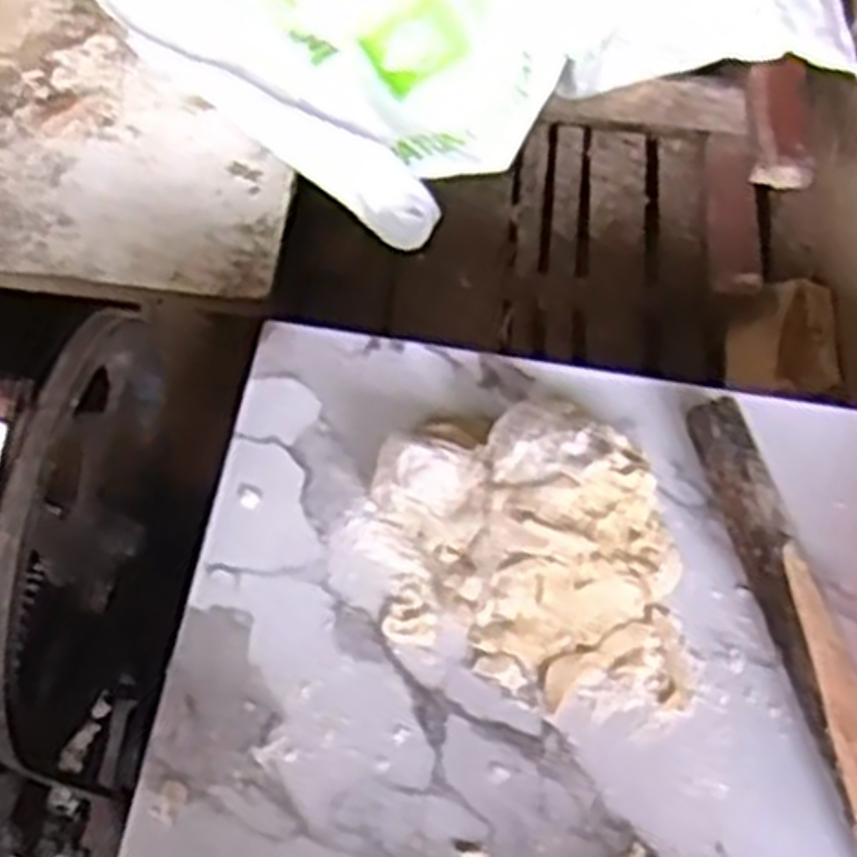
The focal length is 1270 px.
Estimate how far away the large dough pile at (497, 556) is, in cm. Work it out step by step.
Opposite edges: (353, 547), (676, 549)
Real span ≈ 18.0 cm
Span in pixels = sqrt((676 - 353)^2 + (549 - 547)^2) = 323 px
Depth = focal length * real span / span in pixels = 1270 * 18.0 / 323 = 70.8 cm
